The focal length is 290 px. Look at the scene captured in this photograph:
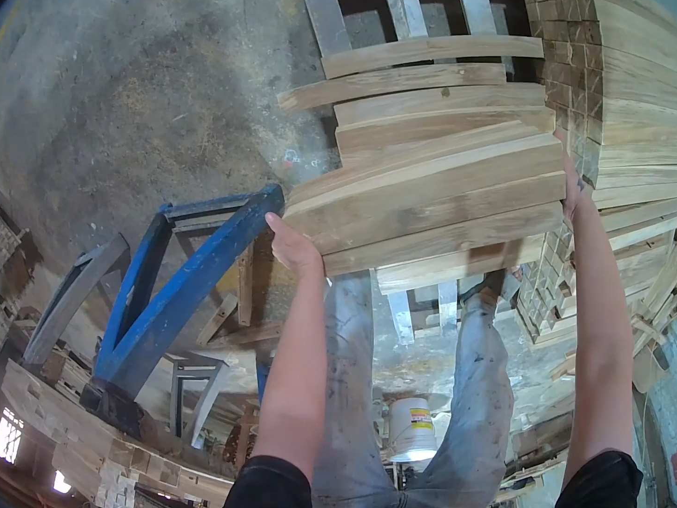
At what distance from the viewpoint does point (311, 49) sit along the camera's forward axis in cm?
54.4

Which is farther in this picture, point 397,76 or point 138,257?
point 138,257

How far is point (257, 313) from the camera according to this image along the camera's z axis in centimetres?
116.9

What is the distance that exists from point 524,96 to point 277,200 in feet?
2.149

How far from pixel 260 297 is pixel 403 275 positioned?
605mm

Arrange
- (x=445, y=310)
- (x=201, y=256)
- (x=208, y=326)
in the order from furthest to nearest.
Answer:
1. (x=208, y=326)
2. (x=445, y=310)
3. (x=201, y=256)

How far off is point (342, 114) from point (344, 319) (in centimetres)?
43.1

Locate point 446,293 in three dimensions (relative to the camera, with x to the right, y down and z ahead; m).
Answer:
(0.334, 0.122, 0.838)

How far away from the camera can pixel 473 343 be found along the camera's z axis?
617mm

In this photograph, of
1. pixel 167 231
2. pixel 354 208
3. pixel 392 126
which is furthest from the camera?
pixel 167 231

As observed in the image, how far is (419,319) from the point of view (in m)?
0.977

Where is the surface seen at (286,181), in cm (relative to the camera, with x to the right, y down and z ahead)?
(-14.3, -19.8, 76.3)

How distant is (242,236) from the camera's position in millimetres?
636

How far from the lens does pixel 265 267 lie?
971 mm

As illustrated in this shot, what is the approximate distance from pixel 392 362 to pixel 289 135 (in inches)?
43.65

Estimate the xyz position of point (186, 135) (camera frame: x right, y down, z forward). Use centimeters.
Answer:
(-42.6, -33.2, 66.9)

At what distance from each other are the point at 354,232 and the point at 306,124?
37.0cm

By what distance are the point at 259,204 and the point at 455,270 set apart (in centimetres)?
51.1

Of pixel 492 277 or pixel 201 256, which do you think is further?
pixel 492 277

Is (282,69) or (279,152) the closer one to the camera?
(282,69)

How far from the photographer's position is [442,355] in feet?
4.096

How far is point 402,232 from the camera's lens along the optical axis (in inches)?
17.14

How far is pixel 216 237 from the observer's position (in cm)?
57.6
